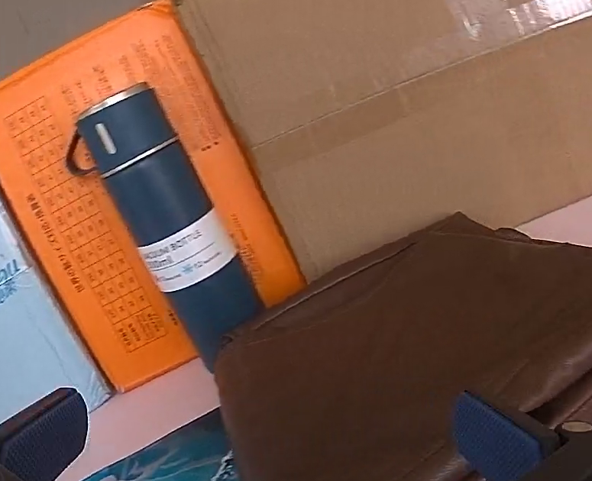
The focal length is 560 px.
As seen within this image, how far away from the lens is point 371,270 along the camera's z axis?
1.302 ft

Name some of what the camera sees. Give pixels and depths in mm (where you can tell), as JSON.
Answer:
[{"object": "folded brown garment", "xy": [440, 337], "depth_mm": 286}, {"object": "orange box", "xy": [104, 199]}, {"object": "cardboard box", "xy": [478, 54], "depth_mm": 394}, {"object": "dark blue vacuum bottle", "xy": [165, 230], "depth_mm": 390}]

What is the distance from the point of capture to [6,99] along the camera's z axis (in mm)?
412

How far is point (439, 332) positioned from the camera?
0.955 ft

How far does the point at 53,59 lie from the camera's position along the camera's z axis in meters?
0.416

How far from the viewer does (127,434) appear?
402 mm

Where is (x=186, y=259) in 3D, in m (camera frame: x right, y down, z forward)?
(-0.077, 0.013, 0.396)

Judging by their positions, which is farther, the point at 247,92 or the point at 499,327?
the point at 247,92

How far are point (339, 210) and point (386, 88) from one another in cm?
10.1

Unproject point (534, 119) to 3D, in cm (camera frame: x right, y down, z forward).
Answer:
(18.5, -9.4, 40.7)

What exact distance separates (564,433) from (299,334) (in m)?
0.267

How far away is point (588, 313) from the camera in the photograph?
0.223 meters

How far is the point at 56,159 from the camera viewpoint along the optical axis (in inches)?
16.93

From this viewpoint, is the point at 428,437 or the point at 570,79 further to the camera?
the point at 570,79

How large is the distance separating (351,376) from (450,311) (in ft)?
0.226

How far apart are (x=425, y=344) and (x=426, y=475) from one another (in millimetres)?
96

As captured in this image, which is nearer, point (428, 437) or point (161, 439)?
point (428, 437)

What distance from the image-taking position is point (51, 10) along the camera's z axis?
3.523 metres
